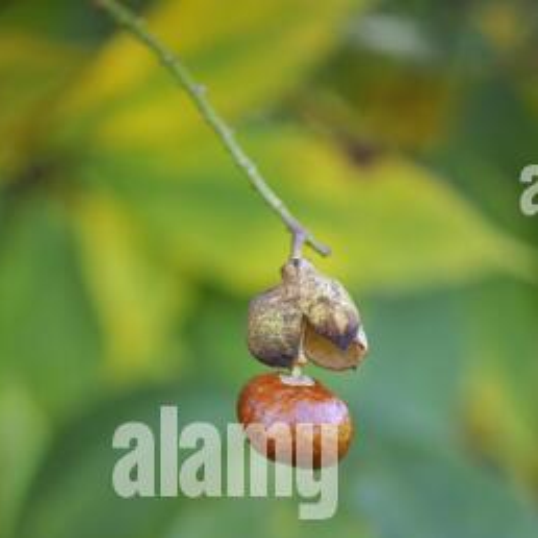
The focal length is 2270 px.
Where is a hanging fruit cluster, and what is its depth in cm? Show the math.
Position in the image: (290, 347)
Opposite edges: (292, 463), (309, 263)
Apparent size = √((309 − 292)² + (463 − 263)²) = 201 px
Real size ≈ 4.8 cm
Depth = focal length × real size / apparent size = 2270 × 4.8 / 201 = 54.2 cm
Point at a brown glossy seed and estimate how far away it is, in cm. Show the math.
Position in the image: (290, 416)
Opposite edges: (238, 399), (351, 441)
Apparent size = √((351 − 238)² + (441 − 399)²) = 121 px
Real size ≈ 2.8 cm
Depth = focal length × real size / apparent size = 2270 × 2.8 / 121 = 52.5 cm
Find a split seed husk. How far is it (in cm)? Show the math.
Position in the image: (307, 322)
Opposite edges: (251, 305), (365, 338)
Apparent size = √((365 − 251)² + (338 − 305)²) = 119 px
Real size ≈ 2.9 cm
Depth = focal length × real size / apparent size = 2270 × 2.9 / 119 = 55.3 cm
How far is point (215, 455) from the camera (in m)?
0.794
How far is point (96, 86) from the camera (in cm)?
82.9
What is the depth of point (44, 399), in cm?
86.7
